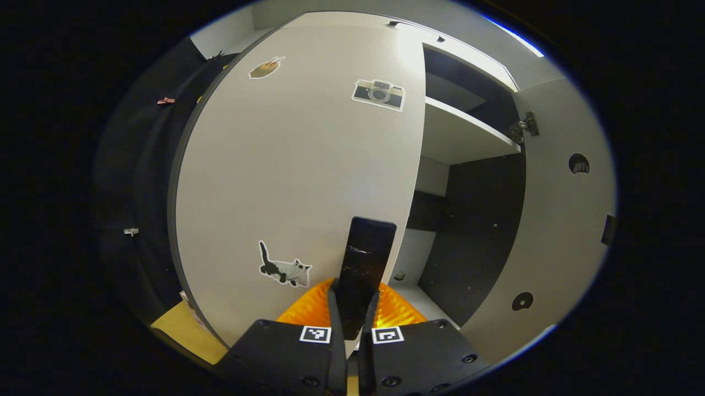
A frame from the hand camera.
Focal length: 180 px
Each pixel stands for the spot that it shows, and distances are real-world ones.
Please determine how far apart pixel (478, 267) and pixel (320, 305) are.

approximately 352 millimeters

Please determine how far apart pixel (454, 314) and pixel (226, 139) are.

approximately 546 millimeters

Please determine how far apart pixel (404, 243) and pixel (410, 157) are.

approximately 417 millimeters

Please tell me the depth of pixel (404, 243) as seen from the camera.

approximately 500 millimeters

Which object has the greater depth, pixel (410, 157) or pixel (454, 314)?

pixel (454, 314)

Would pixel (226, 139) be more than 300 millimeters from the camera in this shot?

no

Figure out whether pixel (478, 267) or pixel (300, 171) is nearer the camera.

pixel (300, 171)

